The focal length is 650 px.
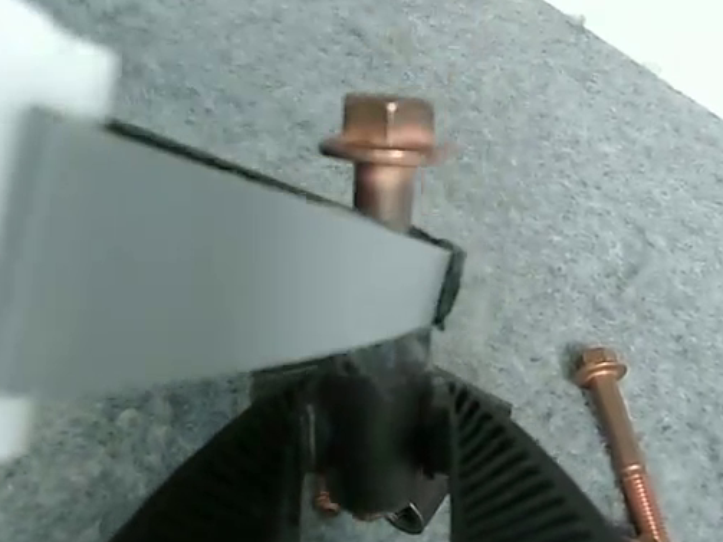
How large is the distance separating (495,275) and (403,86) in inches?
5.10

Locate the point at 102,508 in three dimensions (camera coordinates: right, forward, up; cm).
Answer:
(-6.9, 18.1, -6.3)

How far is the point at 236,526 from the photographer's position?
0.284 ft

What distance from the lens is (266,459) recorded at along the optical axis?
101mm

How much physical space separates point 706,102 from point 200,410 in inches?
14.92

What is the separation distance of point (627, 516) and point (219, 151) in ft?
0.69

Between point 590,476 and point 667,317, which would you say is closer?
point 590,476

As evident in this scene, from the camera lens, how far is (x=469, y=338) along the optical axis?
244 mm

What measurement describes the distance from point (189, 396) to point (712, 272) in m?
0.25

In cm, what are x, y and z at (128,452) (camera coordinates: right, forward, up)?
(-6.6, 19.2, -5.1)

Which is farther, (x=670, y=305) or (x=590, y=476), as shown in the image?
(x=670, y=305)

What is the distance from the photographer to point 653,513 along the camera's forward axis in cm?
20.5

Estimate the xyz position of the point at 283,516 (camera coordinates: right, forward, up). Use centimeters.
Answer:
(-1.0, 9.0, -3.3)

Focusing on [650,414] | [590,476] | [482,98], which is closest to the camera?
[590,476]

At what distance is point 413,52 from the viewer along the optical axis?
14.52 inches

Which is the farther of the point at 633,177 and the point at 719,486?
the point at 633,177

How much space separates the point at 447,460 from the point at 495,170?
228 millimetres

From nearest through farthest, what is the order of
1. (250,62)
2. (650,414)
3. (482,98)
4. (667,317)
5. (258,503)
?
(258,503)
(650,414)
(667,317)
(250,62)
(482,98)

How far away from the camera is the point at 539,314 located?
260 mm

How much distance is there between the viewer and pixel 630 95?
399 millimetres

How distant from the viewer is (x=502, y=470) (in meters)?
0.10

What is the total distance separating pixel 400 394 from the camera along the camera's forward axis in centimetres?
11.5

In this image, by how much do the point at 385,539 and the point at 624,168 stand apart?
0.25 metres
